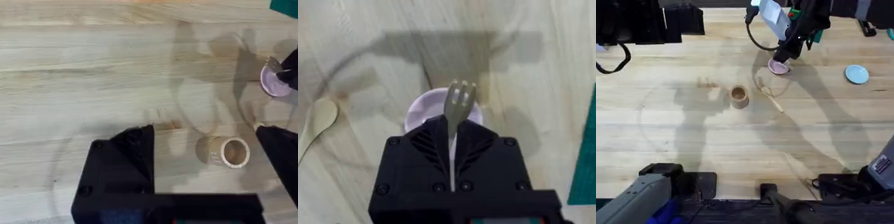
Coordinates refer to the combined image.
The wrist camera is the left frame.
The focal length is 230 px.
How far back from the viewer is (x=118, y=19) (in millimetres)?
481

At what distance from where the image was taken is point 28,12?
461mm

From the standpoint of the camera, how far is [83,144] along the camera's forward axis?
0.43 m

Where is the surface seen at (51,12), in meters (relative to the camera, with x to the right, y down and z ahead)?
(-0.197, -0.202, 0.467)

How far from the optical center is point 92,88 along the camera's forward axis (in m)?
0.45

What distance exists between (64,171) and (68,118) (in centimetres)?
9.9

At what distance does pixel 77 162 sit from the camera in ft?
1.41

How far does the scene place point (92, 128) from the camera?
442 millimetres

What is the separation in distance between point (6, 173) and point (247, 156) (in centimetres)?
43.9

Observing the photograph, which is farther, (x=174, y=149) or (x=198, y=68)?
(x=198, y=68)

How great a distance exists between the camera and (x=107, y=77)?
460 mm

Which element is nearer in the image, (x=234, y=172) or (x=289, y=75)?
(x=289, y=75)

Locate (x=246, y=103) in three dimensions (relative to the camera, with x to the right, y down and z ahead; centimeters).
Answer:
(21.1, -1.9, 48.5)

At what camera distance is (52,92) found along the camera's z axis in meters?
0.44

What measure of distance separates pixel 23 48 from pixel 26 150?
7.74 inches

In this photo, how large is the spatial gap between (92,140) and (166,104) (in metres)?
0.16

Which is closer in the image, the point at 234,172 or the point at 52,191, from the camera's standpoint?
the point at 52,191
